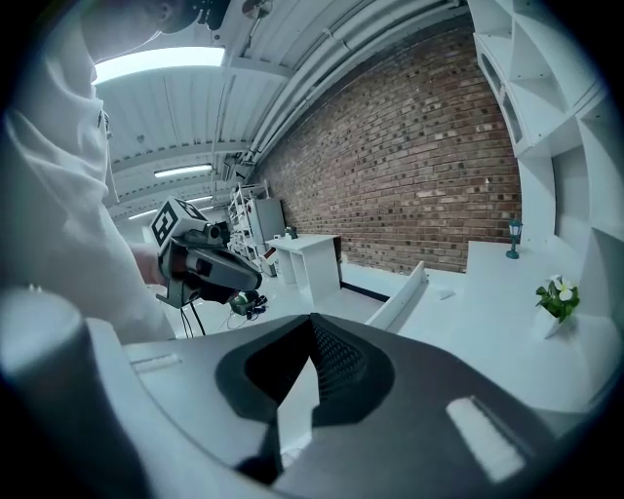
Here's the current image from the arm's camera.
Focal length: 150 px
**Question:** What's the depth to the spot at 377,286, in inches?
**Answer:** 59.6 in or so.

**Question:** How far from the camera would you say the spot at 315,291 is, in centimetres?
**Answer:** About 168.1 cm.

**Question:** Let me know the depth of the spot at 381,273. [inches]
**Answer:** About 57.3 in.

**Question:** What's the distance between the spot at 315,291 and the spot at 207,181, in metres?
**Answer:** approx 4.716 m

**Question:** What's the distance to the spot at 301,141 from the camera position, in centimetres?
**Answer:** Maybe 188.9 cm.

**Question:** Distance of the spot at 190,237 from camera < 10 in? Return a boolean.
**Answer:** true

